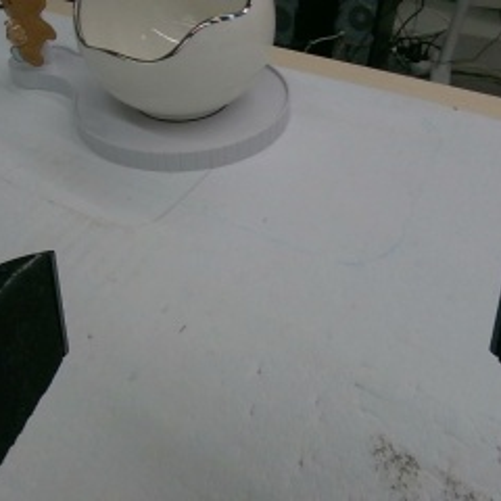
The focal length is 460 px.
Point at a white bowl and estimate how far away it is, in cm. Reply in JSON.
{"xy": [176, 53], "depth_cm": 26.1}
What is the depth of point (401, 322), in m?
0.22
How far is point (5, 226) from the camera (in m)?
0.27
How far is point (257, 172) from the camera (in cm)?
30.5
